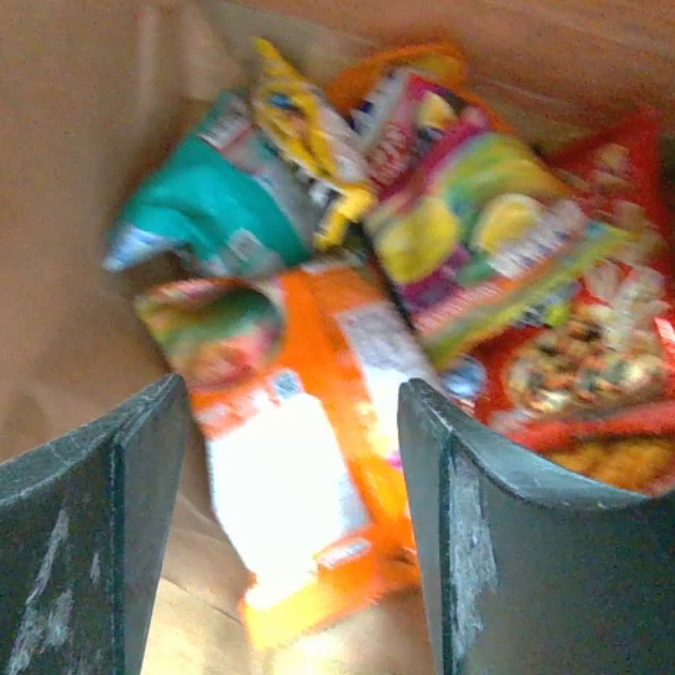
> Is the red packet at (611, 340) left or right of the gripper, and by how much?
right 12.3 centimeters
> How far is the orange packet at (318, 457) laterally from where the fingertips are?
right 0.5 centimeters
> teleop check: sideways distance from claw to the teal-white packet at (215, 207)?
left 4.5 centimeters
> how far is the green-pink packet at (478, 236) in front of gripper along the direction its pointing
10.5 centimeters
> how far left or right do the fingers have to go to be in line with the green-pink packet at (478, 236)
right 7.4 centimeters
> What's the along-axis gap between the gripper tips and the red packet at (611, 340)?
5.9 centimeters
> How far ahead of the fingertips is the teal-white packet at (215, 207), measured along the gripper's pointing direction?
13.6 centimeters
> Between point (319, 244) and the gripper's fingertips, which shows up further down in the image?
the gripper's fingertips
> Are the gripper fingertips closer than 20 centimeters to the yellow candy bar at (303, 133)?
yes
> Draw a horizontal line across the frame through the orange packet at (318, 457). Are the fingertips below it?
no
